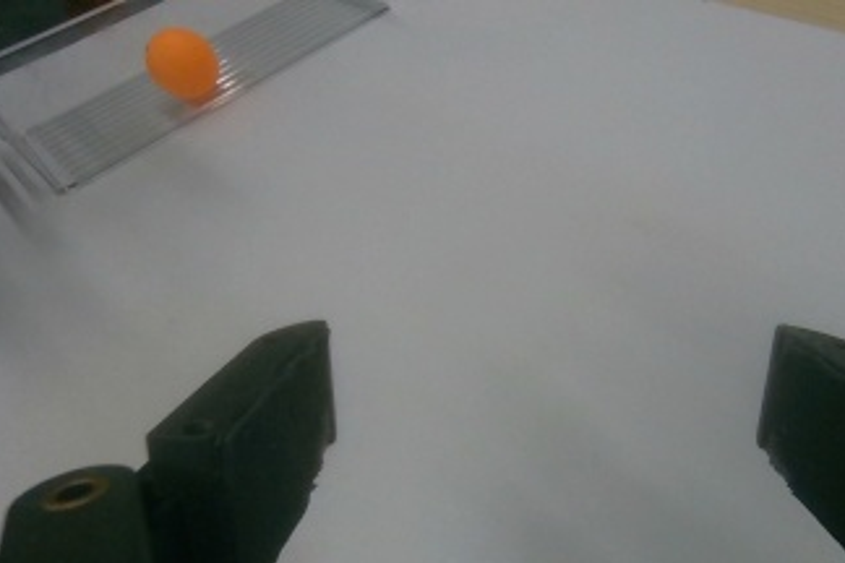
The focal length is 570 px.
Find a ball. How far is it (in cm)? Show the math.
Pixel: (183, 63)
Endpoints: (163, 90), (204, 39)
Size in the image = √((204 − 163)² + (90 − 39)²) = 65 px
Actual size ≈ 4.0 cm
Distance = focal length × actual size ÷ size in the image = 570 × 4.0 ÷ 65 = 35.1 cm
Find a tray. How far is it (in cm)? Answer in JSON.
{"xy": [275, 37], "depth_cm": 40.2}
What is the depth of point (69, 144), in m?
0.349
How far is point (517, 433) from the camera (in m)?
0.196
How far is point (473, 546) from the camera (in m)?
0.175
